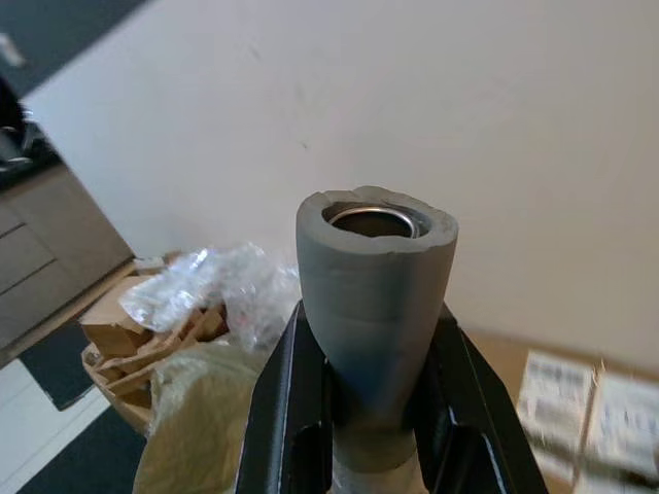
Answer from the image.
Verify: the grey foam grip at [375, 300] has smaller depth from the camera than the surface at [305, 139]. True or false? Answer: True.
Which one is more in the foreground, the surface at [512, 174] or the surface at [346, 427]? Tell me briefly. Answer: The surface at [346, 427], I think.
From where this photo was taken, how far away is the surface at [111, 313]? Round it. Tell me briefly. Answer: Somewhere near 104 cm.
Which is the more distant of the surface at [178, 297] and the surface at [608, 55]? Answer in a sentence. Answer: That's the surface at [178, 297].
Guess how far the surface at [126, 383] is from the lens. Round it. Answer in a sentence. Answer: It's 101 cm away.
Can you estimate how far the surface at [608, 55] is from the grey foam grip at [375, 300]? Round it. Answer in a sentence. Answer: It comes to 50 cm.
